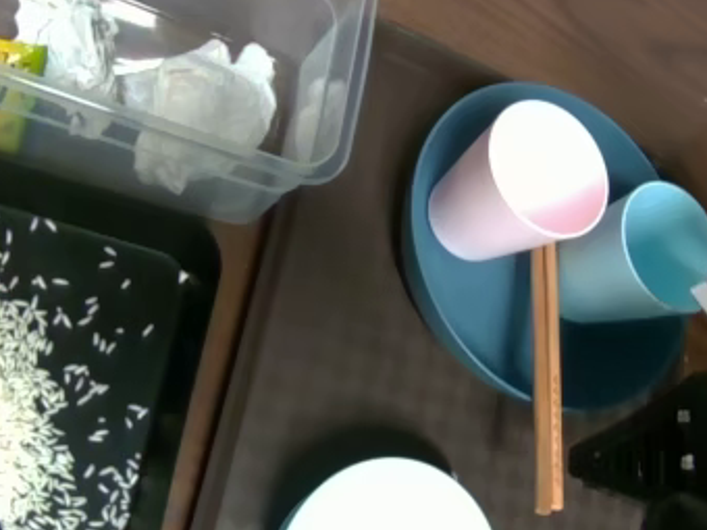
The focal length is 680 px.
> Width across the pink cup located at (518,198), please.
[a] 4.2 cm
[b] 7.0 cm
[b] 7.0 cm
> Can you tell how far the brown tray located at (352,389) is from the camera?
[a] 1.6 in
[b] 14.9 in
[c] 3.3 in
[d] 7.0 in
[b] 14.9 in
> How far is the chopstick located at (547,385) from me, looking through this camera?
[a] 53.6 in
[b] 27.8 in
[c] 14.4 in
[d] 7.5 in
[c] 14.4 in
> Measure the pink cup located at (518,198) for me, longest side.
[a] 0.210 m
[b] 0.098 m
[b] 0.098 m
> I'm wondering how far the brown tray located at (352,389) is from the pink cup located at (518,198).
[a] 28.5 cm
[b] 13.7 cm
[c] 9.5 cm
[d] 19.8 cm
[b] 13.7 cm
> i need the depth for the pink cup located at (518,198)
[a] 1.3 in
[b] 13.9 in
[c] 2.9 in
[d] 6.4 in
[b] 13.9 in
